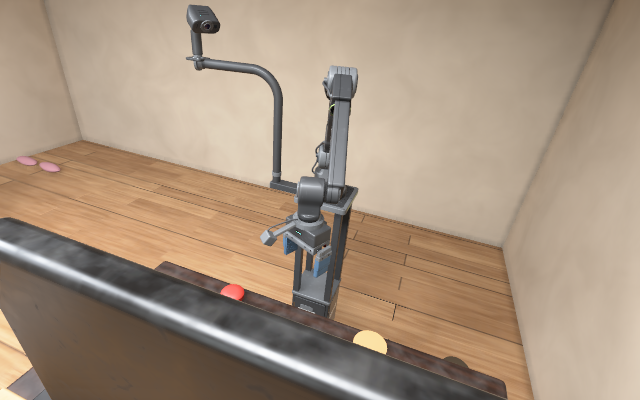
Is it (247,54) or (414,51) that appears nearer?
(414,51)

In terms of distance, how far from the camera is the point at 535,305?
1754mm

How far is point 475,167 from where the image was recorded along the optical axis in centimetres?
237.2

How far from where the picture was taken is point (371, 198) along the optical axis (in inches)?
109.23

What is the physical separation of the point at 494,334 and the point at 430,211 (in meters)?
1.05

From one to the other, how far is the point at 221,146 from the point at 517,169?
2.45m

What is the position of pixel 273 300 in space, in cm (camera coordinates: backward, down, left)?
(-99.8, 30.6, 14.2)

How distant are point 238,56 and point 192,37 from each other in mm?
1696

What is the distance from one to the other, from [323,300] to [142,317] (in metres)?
1.12

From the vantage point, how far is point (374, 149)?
2.58 m

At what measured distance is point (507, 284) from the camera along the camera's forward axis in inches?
86.68

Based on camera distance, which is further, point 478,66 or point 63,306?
point 478,66

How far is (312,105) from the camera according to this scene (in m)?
2.59

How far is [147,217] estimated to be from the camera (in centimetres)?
251.3

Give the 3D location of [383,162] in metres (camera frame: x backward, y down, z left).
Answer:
(-2.596, -0.297, -0.504)

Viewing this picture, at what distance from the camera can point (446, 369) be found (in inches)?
33.34

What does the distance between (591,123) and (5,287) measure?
2.20 meters

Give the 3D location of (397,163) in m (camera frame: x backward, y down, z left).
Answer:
(-2.560, -0.285, -0.606)

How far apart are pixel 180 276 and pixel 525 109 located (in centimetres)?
222.2

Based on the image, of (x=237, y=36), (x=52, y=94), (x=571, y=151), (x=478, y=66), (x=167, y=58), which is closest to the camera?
(x=571, y=151)

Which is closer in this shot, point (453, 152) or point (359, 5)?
point (359, 5)

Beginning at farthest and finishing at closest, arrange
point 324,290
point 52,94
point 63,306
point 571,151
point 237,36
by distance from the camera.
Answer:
point 52,94 → point 237,36 → point 571,151 → point 324,290 → point 63,306

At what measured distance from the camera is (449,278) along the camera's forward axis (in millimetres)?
2204
